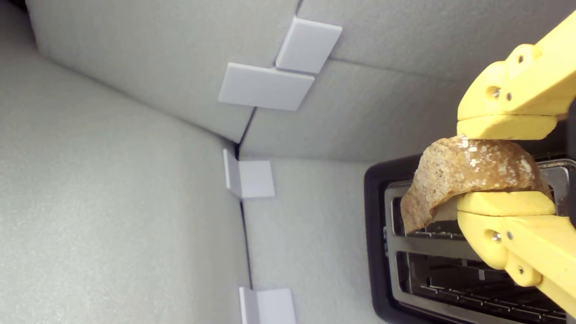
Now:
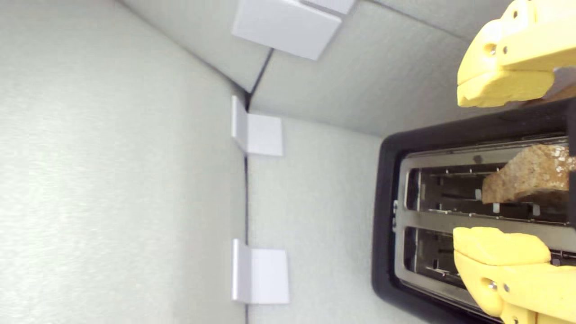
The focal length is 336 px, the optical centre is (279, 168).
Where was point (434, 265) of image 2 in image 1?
[427, 283]
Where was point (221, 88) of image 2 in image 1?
[212, 145]
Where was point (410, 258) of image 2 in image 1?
[404, 280]
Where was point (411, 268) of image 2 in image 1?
[407, 290]
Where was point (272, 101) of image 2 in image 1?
[260, 147]
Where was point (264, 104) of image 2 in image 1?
[253, 150]
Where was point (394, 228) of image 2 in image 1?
[386, 253]
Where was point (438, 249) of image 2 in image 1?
[429, 266]
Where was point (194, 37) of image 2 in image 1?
[183, 106]
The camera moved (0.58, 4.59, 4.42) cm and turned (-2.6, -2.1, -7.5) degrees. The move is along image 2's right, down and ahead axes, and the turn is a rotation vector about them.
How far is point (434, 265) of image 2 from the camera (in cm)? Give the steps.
Match in image 1: (427, 283)
Lens distortion: small
Without the rotation = (427, 283) rotated by (2.6, 2.1, 7.5) degrees = (424, 287)
Parallax in y = 287 − 265 = 22 px
Pixels from centre = 287 − 168 = 119 px
Depth = (focal length × move down − pixels from centre × move ahead) ÷ parallax = (336 × 4.59 − 119 × 4.42) ÷ 22 = (1542.24 − 525.98) ÷ 22 = 1016.26 ÷ 22 = 46.2 cm
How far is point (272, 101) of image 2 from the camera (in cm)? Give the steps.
Match in image 1: (260, 147)
Lens distortion: small
Without the rotation = (260, 147) rotated by (2.6, 2.1, 7.5) degrees = (276, 130)
Parallax in y = 130 − 101 = 29 px
Pixels from centre = 130 − 168 = -38 px
Depth = (focal length × move down − pixels from centre × move ahead) ÷ parallax = (336 × 4.59 − (-38) × 4.42) ÷ 29 = (1542.24 − (-167.96)) ÷ 29 = 1710.2 ÷ 29 = 59.0 cm
